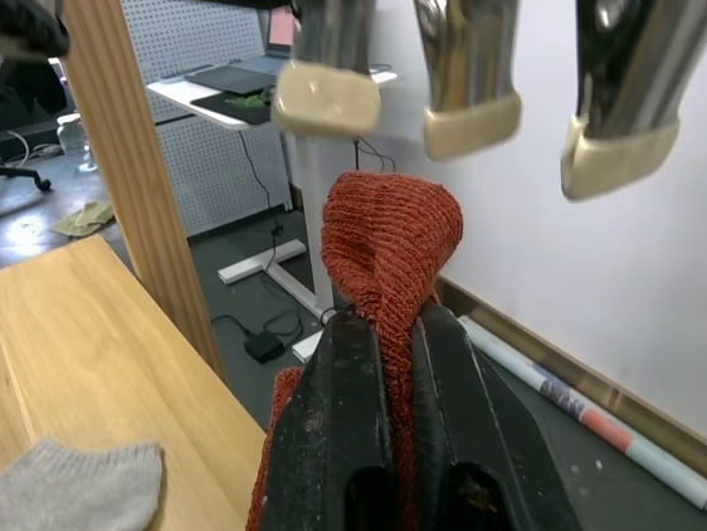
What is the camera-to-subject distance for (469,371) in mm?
71

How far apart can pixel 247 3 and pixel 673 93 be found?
0.293 ft

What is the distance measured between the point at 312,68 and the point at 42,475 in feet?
0.866

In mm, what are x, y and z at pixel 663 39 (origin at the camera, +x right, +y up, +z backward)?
(57, 41, -89)

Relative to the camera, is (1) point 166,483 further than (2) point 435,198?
Yes

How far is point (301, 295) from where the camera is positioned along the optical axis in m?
1.415

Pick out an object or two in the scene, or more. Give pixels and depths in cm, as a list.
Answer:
- brick red knit sock [385, 242]: 9.1 cm

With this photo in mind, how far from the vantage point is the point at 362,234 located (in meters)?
0.095

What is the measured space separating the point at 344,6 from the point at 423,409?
7.6cm

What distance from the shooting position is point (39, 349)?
35.0 cm

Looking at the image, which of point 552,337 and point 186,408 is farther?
point 552,337

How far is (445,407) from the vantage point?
65 mm

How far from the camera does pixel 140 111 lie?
1.150ft

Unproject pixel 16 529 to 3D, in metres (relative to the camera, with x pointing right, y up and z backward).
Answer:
(-0.158, -0.124, -0.225)

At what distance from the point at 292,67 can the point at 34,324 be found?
380 millimetres

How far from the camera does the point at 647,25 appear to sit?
8.8 centimetres

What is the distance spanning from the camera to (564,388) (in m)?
1.039

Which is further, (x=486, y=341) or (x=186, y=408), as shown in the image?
(x=486, y=341)
